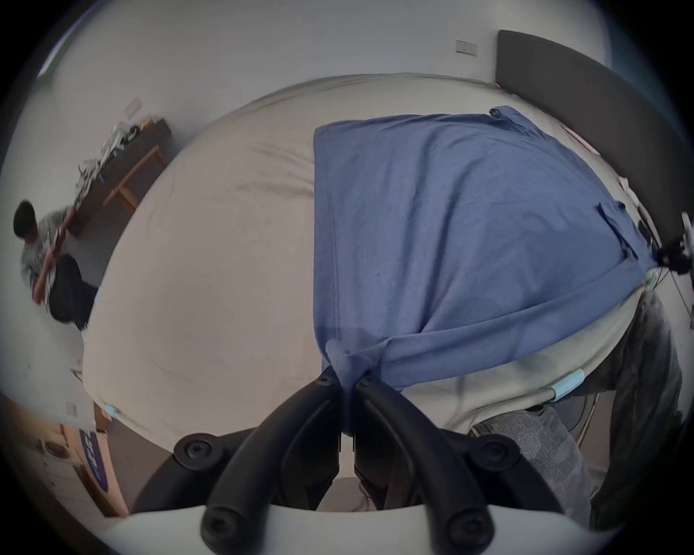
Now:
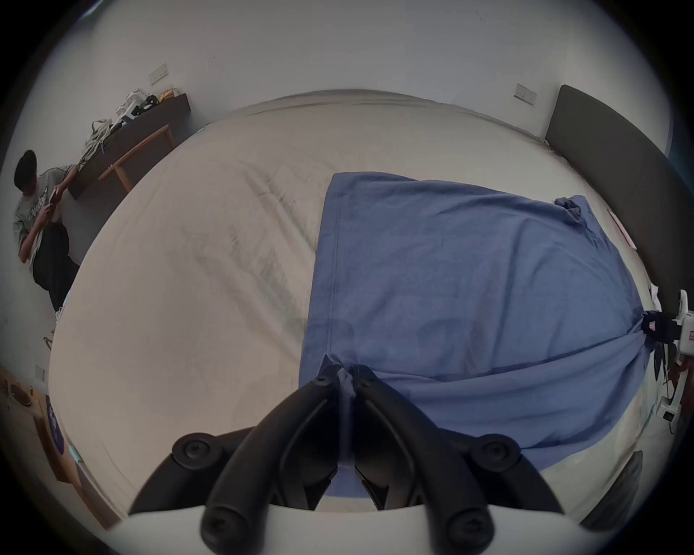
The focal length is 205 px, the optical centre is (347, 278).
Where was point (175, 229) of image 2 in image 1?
[207, 190]
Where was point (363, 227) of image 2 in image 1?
[336, 148]
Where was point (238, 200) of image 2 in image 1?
[251, 161]
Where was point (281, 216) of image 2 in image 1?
[285, 158]
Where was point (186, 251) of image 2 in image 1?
[222, 194]
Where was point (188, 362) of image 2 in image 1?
[238, 236]
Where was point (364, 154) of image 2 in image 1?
[331, 119]
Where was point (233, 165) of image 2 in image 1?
[237, 148]
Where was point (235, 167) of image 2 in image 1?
[239, 149]
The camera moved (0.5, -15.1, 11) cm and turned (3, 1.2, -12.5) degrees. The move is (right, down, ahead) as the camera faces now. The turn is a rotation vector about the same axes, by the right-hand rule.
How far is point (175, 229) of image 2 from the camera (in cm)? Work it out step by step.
Match in image 1: (207, 190)
Lens distortion: too large to triangulate
Depth by eye ≈ 23.1 cm
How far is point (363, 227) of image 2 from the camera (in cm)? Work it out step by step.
Match in image 1: (336, 148)
Lens distortion: too large to triangulate
Depth by eye ≈ 20.3 cm
